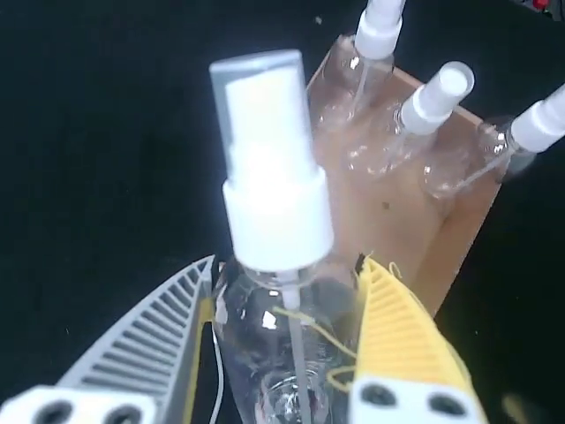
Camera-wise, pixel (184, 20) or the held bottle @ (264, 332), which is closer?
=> The held bottle @ (264, 332).
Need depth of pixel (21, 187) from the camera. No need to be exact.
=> Roughly 32 centimeters.
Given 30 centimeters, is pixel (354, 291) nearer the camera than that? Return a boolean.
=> True
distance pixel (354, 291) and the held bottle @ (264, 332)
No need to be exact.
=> Roughly 3 centimeters.
